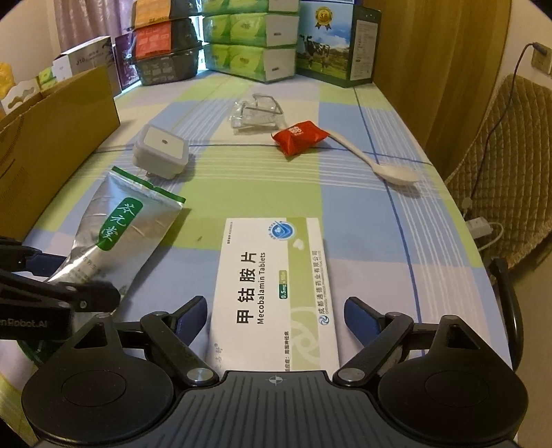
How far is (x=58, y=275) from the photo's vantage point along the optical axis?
12.6 centimetres

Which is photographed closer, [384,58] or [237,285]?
[237,285]

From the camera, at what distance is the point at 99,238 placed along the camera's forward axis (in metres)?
0.156

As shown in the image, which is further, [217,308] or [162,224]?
[162,224]

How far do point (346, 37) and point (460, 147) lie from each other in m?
0.618

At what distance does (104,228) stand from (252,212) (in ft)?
0.429

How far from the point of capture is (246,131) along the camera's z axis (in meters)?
0.341

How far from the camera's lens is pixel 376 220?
23.1 centimetres

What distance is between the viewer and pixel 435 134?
0.703 metres

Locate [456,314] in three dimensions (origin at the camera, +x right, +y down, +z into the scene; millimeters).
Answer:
(145, 61, 164)

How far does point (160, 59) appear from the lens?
0.479 meters

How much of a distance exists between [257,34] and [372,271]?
0.509 metres

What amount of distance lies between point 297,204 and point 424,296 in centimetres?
14.1

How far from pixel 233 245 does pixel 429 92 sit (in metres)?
0.798

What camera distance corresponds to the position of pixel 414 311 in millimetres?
169

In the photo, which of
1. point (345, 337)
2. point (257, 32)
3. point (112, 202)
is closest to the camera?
point (345, 337)

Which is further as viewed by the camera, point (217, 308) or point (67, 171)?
point (67, 171)

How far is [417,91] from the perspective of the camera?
60.0 centimetres

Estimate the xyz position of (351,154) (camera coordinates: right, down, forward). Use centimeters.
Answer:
(9.5, -10.6, 30.5)

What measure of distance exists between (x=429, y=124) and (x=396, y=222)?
2.275ft

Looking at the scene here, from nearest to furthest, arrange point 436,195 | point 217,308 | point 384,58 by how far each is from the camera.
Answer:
point 217,308, point 436,195, point 384,58

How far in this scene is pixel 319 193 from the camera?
0.255 m

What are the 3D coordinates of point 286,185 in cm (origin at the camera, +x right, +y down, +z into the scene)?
(1.1, -5.5, 26.3)
